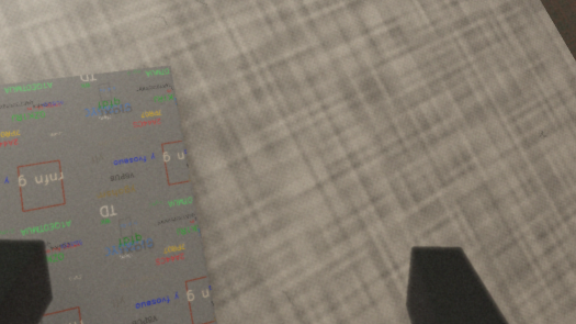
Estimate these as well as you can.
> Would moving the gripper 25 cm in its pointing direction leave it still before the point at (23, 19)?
no
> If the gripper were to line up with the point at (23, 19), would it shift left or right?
left
